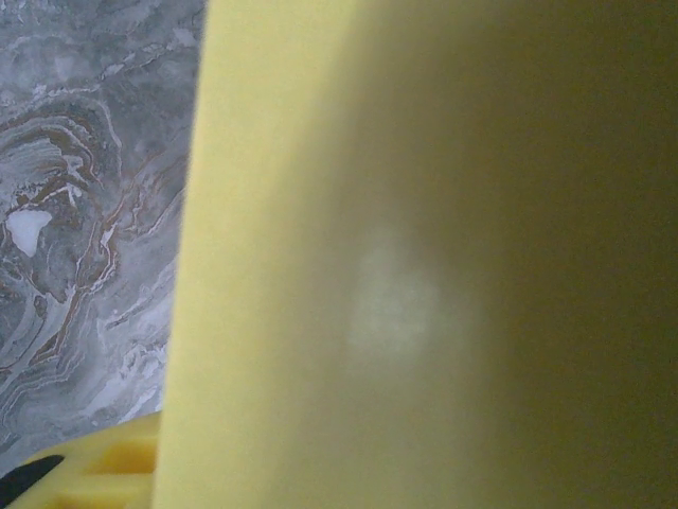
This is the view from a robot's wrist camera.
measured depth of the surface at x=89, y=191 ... 17 centimeters.
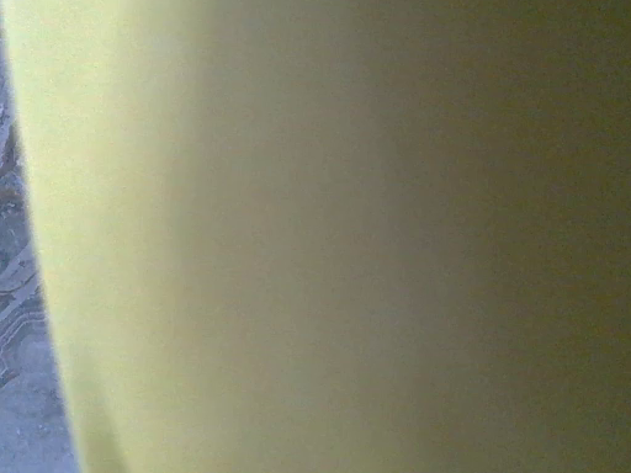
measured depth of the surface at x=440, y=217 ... 15 centimeters.
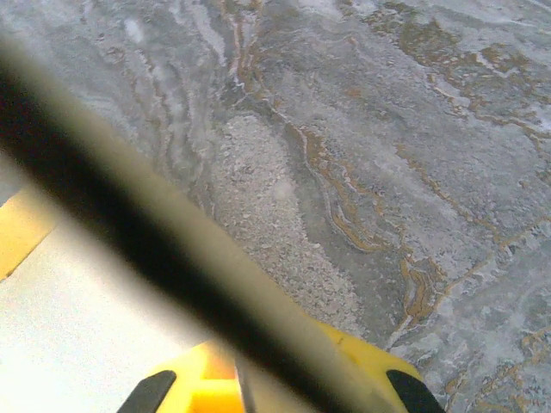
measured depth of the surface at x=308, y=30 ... 23 centimeters.
